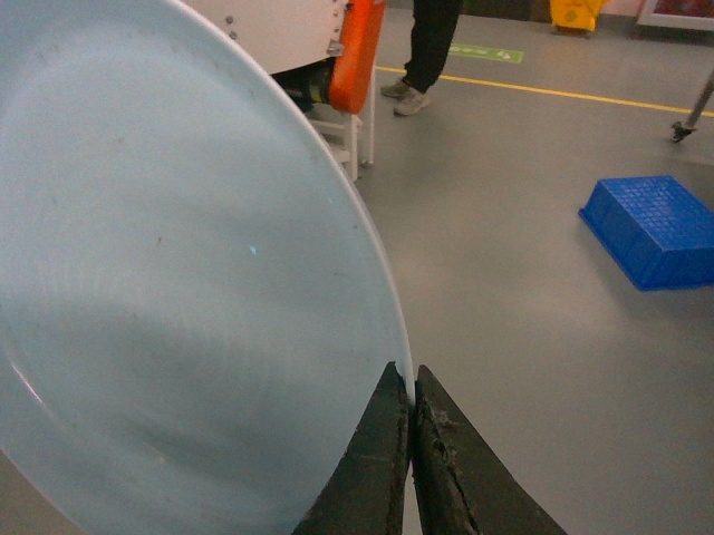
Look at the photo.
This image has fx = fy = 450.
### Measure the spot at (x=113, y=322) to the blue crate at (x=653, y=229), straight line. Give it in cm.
176 cm

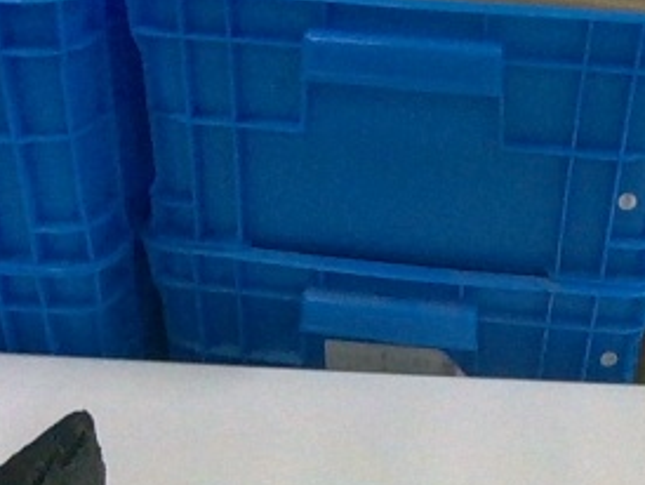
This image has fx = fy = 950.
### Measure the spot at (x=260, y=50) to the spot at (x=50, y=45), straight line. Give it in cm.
10 cm

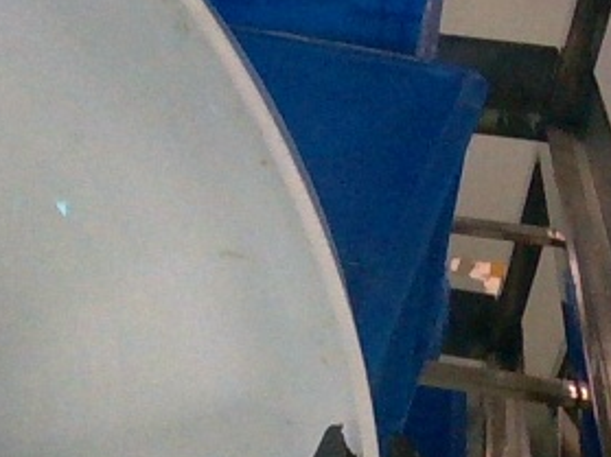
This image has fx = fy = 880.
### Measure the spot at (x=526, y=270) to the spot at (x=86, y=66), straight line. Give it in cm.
115 cm

